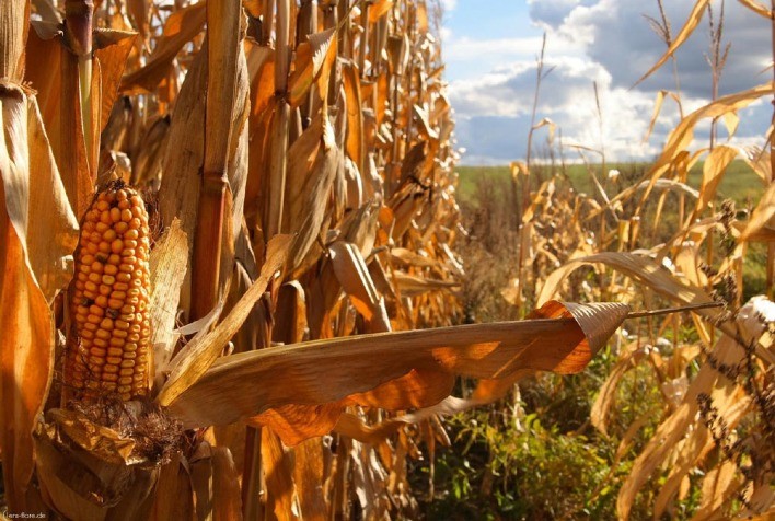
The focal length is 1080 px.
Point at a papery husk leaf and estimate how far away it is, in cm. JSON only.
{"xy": [396, 360], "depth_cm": 88.4}
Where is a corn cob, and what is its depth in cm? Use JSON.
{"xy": [111, 300], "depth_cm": 80.3}
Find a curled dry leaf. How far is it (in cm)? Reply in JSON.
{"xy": [222, 332], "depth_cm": 86.3}
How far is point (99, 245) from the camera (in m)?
0.805
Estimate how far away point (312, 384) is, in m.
0.885
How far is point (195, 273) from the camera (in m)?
0.912
